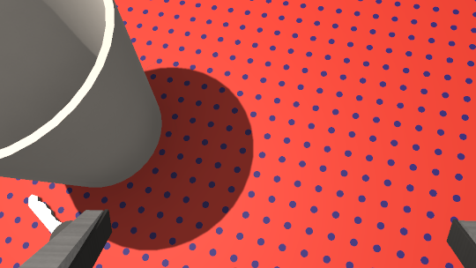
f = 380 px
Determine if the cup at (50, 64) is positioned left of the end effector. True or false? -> True
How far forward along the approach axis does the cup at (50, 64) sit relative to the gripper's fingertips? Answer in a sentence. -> Counting only the direction the gripper points, the cup at (50, 64) is ahead of the jaw tips by 0.091 m.
